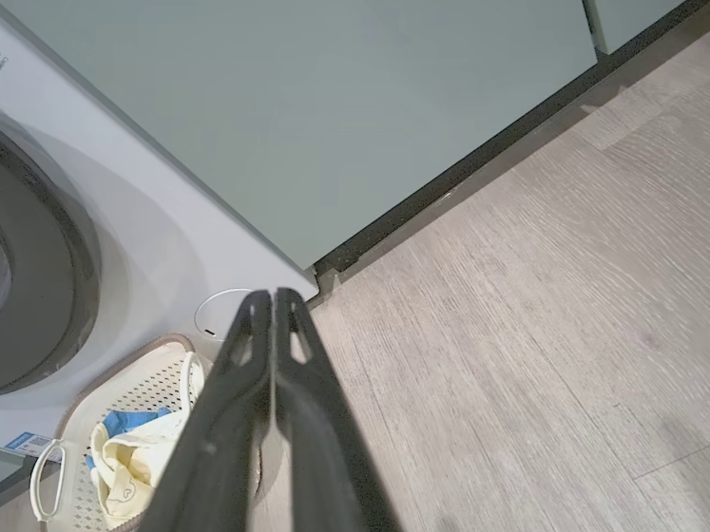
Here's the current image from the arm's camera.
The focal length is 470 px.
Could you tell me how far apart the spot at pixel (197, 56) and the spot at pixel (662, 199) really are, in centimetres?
About 48.9 cm
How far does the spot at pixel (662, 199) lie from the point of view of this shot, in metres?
About 0.529 m
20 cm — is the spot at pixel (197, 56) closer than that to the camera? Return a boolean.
False
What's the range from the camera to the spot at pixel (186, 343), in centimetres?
About 56.4 cm
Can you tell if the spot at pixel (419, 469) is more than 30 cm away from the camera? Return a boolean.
True
